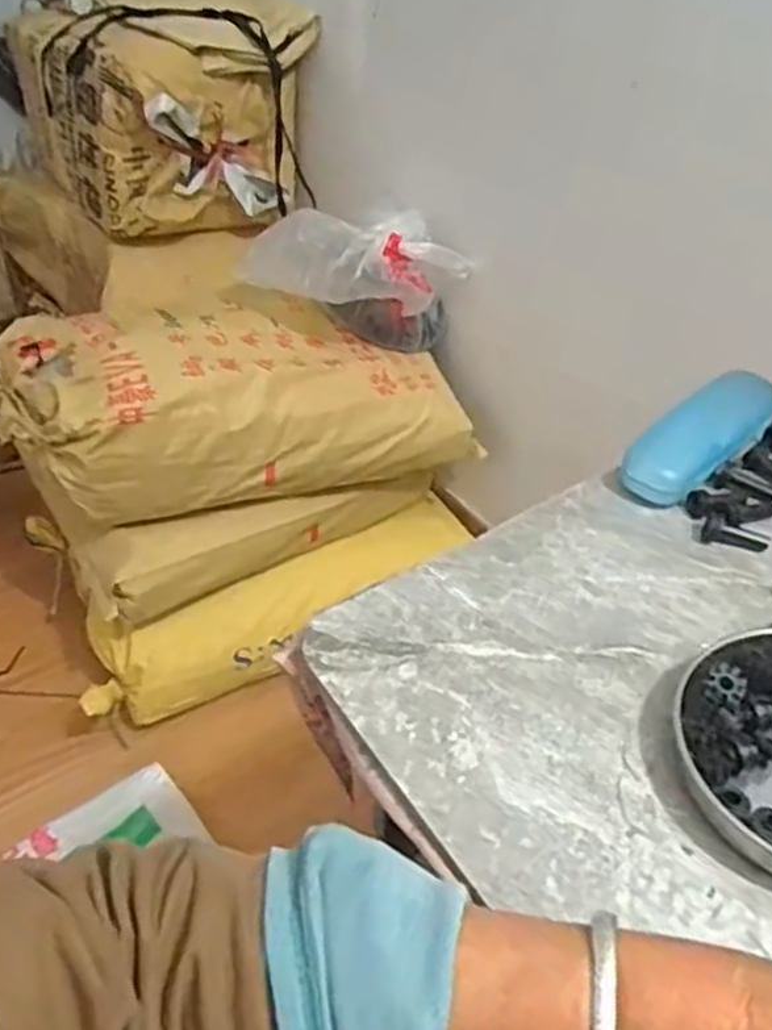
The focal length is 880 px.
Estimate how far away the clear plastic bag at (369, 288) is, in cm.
124.5
